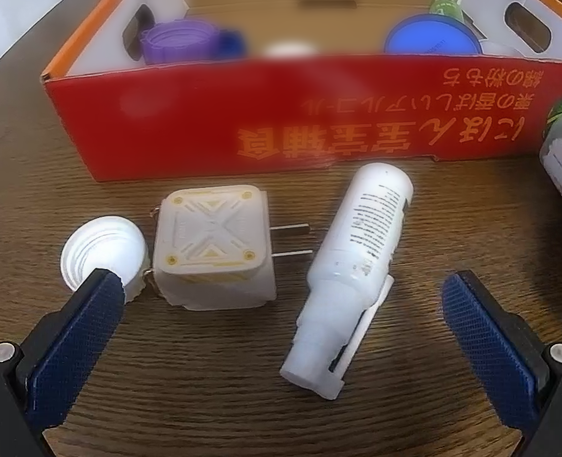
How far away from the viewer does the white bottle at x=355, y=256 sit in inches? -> 5.2 inches.
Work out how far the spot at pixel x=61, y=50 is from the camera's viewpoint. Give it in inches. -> 5.9 inches.
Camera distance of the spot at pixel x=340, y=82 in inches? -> 5.7 inches.
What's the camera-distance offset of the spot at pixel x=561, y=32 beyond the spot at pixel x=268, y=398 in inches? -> 2.3 inches.
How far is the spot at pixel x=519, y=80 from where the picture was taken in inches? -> 5.7 inches.
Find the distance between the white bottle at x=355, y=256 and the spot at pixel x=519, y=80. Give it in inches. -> 4.6 inches.
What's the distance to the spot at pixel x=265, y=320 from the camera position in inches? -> 5.8 inches.
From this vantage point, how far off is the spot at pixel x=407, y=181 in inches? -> 6.2 inches.
